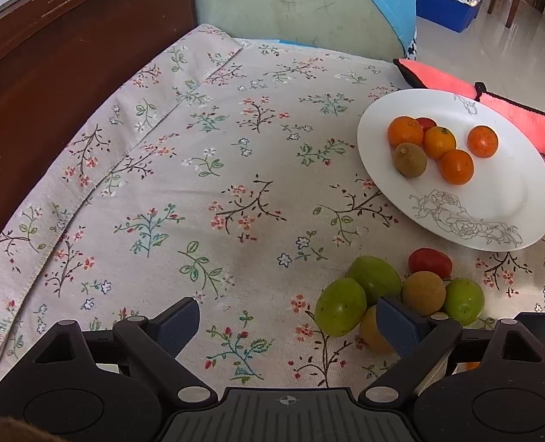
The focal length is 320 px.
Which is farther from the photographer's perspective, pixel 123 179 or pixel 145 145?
pixel 145 145

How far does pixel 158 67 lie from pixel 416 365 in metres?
0.363

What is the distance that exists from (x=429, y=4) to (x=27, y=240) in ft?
6.199

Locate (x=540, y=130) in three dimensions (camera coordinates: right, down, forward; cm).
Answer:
(29.5, -10.2, 25.4)

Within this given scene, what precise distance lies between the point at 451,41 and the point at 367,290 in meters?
1.581

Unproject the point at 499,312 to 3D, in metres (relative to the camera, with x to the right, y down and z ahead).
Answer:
(0.160, 0.065, 0.179)

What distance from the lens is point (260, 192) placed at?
0.244m

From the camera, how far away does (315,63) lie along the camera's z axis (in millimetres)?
378

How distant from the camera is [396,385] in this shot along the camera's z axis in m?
0.061

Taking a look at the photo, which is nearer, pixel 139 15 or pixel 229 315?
pixel 229 315

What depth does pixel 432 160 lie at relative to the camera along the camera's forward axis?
10.07 inches

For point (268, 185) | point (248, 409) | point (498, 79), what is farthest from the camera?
point (498, 79)

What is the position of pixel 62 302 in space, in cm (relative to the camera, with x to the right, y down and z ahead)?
(-15.7, 6.0, 19.7)

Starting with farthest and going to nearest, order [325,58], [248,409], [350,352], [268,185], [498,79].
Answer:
[498,79] → [325,58] → [268,185] → [350,352] → [248,409]

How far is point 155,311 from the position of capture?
0.193 metres

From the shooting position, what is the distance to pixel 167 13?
1.097ft

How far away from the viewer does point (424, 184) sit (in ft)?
0.795

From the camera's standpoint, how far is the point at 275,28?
0.404 m

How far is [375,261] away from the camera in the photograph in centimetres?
18.4

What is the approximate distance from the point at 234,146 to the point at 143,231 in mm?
108

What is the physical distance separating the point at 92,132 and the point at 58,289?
14.1 cm

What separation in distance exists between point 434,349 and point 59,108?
31.7cm

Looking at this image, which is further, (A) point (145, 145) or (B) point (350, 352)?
(A) point (145, 145)
